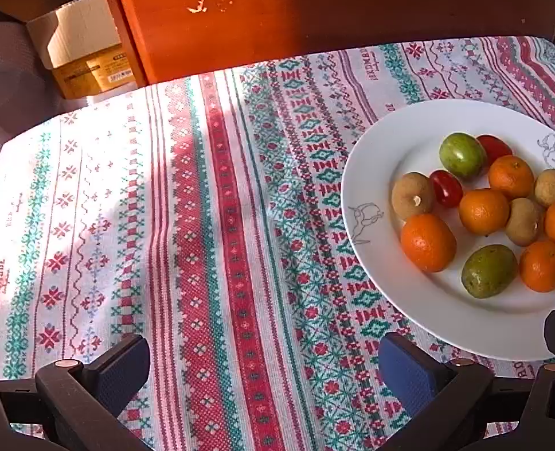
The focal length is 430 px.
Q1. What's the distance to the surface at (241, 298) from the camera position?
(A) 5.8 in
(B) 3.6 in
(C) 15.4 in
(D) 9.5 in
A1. D

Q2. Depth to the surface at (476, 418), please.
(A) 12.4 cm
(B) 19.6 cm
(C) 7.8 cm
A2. C

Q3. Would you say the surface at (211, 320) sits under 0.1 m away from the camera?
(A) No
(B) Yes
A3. A

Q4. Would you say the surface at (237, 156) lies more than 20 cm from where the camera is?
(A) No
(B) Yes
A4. B

